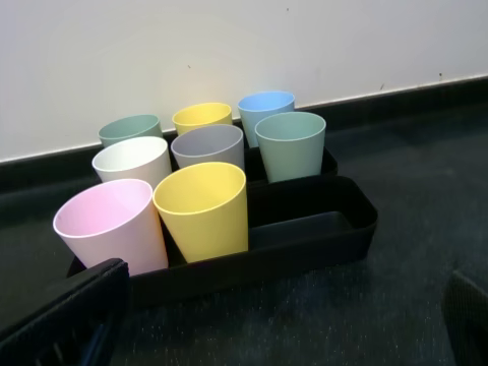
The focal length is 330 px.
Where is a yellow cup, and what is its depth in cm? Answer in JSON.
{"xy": [200, 193], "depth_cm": 32.4}
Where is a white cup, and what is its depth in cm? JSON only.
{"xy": [115, 162], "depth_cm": 37.9}
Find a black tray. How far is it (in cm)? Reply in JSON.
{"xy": [313, 215], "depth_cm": 36.6}
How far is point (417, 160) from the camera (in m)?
0.444
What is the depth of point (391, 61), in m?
0.526
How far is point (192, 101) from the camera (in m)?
0.502
